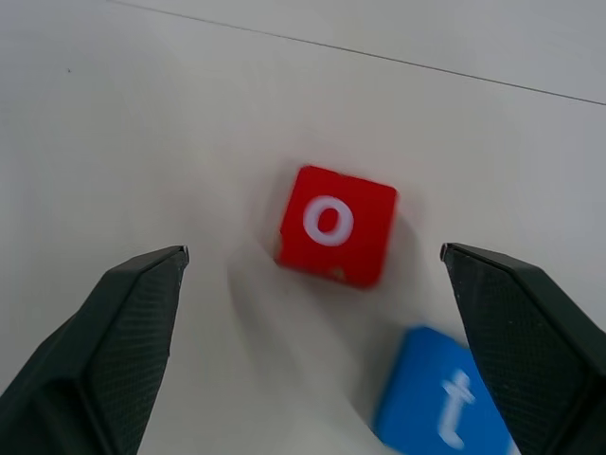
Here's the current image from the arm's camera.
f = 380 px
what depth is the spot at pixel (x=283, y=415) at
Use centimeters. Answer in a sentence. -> From the viewpoint of this photo, the spot at pixel (x=283, y=415) is 11.0 cm away.
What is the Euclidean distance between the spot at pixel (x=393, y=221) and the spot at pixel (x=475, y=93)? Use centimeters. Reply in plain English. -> Straight-line distance, the spot at pixel (x=393, y=221) to the spot at pixel (x=475, y=93): 6.8 cm.
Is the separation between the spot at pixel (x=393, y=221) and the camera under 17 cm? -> yes
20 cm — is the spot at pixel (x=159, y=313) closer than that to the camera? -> yes
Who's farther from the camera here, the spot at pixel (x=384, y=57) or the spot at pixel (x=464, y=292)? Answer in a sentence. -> Of the two, the spot at pixel (x=384, y=57) and the spot at pixel (x=464, y=292), the farther is the spot at pixel (x=384, y=57).
